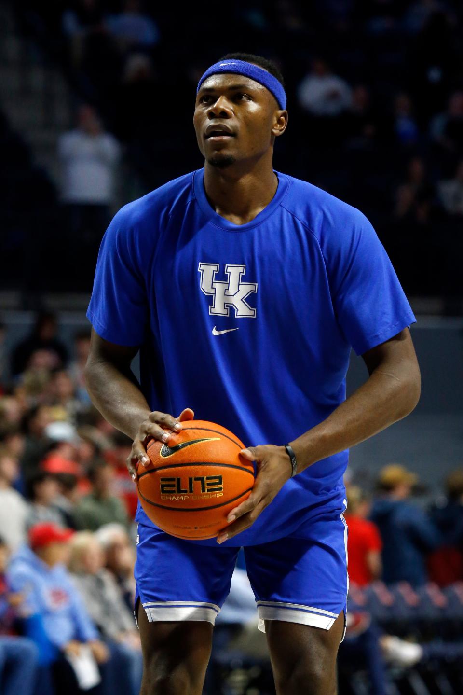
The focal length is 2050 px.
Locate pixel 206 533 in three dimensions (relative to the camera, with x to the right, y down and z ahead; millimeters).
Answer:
(-71, 529, 5841)

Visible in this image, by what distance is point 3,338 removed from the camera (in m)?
20.0

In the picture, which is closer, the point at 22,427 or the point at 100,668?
the point at 100,668

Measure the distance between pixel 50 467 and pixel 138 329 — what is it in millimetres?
8676

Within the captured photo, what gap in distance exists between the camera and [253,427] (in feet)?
20.6

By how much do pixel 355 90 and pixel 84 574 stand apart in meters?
14.1

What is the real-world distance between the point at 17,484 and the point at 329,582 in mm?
9325

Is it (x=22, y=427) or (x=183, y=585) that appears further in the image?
(x=22, y=427)

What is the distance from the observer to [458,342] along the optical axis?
24391 millimetres

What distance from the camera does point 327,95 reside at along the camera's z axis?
25577 mm

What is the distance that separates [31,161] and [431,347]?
17.0ft

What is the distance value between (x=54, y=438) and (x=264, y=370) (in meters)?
9.92

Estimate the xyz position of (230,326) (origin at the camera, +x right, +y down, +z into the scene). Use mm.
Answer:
(-2, -64, 6264)

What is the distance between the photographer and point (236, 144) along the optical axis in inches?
243

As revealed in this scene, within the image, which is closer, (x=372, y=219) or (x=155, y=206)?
(x=155, y=206)

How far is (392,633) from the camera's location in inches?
628

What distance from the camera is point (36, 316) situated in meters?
21.0

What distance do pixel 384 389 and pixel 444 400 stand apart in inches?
740

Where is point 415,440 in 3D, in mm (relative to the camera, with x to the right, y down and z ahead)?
(2198, 1115, 24522)

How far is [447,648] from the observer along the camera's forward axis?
16179 mm

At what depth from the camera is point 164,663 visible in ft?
20.0

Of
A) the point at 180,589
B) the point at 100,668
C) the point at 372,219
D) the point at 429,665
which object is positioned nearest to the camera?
the point at 180,589

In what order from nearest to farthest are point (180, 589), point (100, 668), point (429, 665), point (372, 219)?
point (180, 589) < point (100, 668) < point (429, 665) < point (372, 219)
